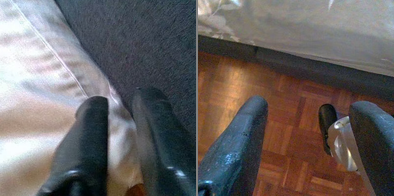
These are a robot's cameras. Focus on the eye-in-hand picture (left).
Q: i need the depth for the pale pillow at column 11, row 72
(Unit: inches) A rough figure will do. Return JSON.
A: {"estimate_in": 6}
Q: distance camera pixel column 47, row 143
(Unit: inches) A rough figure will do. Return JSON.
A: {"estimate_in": 5}
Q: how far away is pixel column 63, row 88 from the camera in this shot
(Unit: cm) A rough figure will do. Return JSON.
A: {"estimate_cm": 15}
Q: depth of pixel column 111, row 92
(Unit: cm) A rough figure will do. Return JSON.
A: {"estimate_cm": 17}
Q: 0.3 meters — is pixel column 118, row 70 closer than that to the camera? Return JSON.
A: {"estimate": true}
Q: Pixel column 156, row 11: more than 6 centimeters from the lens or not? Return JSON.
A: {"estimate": true}
